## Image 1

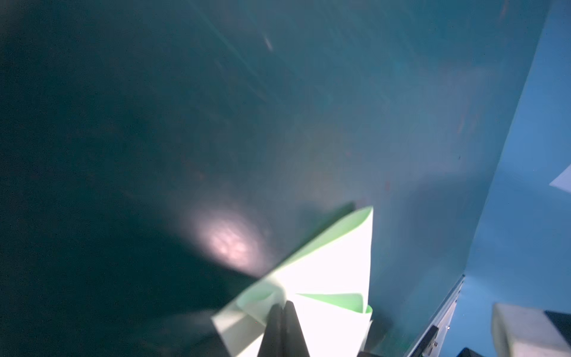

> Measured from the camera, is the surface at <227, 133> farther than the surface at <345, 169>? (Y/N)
N
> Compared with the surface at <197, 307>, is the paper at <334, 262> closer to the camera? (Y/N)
N
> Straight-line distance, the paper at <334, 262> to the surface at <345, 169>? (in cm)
4.6 centimetres
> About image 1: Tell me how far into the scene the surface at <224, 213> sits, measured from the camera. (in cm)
6.7 centimetres
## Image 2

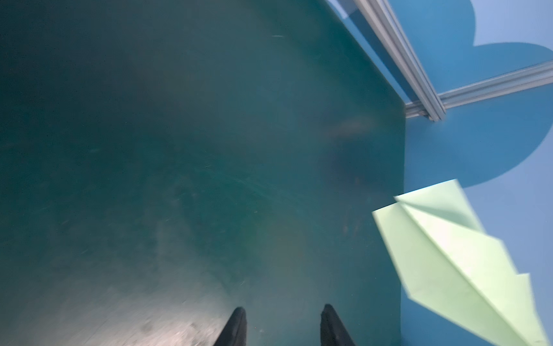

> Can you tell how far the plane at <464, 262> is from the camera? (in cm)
20.8 centimetres
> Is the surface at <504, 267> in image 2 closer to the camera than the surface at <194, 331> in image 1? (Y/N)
N
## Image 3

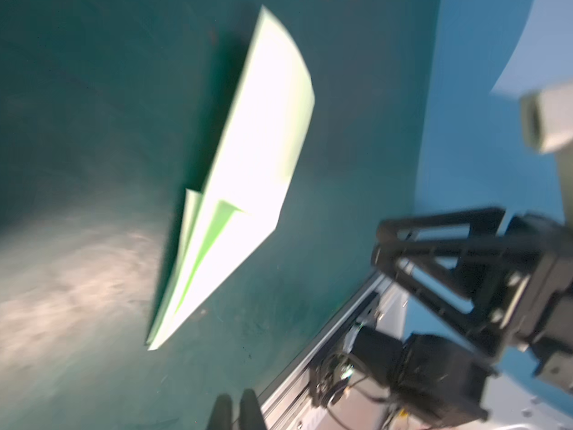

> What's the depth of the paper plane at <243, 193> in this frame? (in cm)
20.9 centimetres
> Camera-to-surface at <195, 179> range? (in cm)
17.7 centimetres
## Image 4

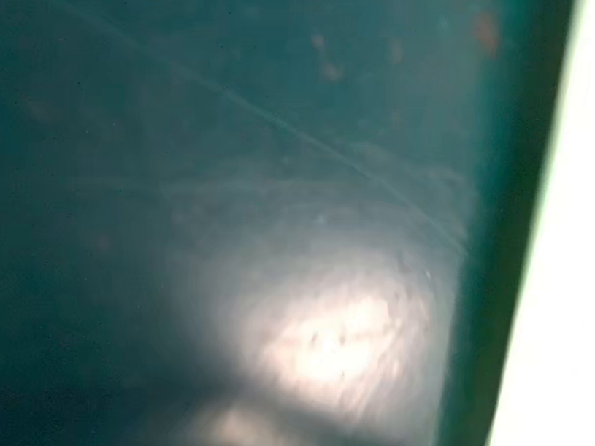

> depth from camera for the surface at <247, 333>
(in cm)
8.0 centimetres
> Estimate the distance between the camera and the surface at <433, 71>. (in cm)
8.2 centimetres
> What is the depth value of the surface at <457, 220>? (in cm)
9.0 centimetres
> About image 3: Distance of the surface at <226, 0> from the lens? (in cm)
17.0 centimetres
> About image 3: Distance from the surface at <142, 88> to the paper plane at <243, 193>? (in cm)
9.1 centimetres
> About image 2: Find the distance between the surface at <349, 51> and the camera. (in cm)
45.8 centimetres
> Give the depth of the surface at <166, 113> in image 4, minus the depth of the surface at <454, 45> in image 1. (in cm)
-7.0 centimetres
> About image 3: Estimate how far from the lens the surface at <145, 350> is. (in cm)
17.1 centimetres
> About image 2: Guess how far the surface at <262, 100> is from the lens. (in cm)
29.8 centimetres
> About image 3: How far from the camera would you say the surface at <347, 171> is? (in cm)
34.8 centimetres
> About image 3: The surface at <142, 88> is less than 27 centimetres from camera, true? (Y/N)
Y
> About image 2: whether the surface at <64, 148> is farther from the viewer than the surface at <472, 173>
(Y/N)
N
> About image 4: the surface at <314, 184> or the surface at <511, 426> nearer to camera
the surface at <314, 184>
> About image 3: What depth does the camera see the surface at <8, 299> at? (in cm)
10.8 centimetres
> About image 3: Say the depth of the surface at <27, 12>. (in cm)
9.8 centimetres
